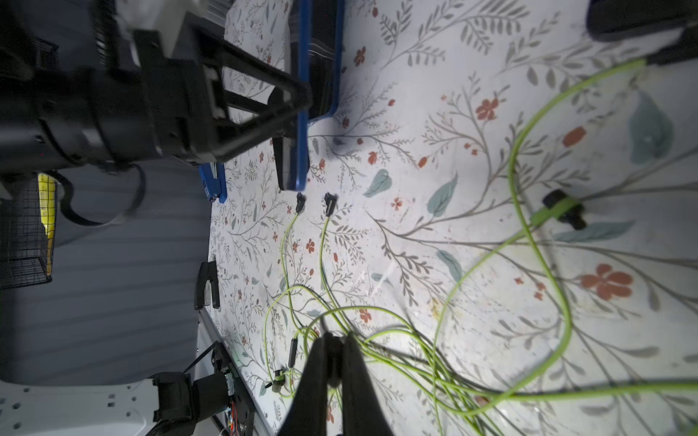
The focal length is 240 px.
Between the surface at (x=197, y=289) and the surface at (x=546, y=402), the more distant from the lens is the surface at (x=197, y=289).
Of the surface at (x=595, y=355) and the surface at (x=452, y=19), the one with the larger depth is the surface at (x=452, y=19).
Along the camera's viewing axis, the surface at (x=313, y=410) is 6.2 cm out.
